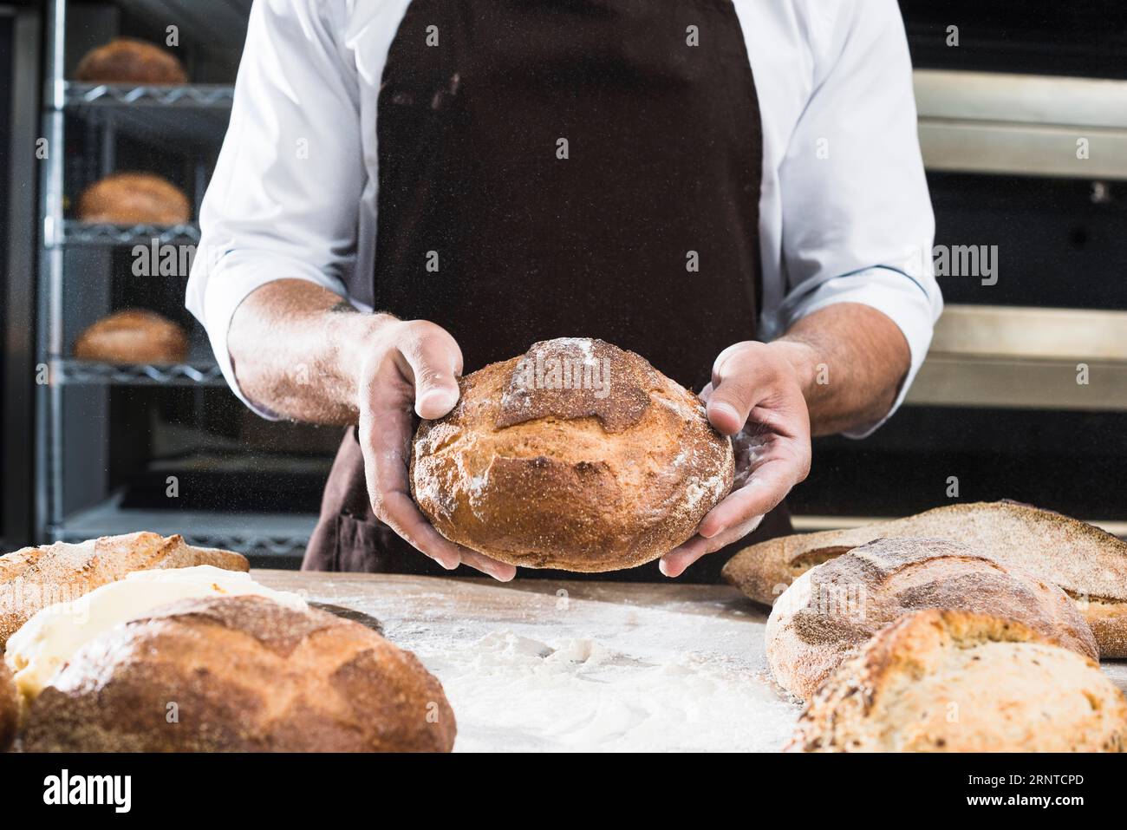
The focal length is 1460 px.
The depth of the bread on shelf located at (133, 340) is 7.0 feet.
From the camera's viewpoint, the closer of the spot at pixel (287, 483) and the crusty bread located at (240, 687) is the crusty bread located at (240, 687).
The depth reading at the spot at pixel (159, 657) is 3.2 feet.
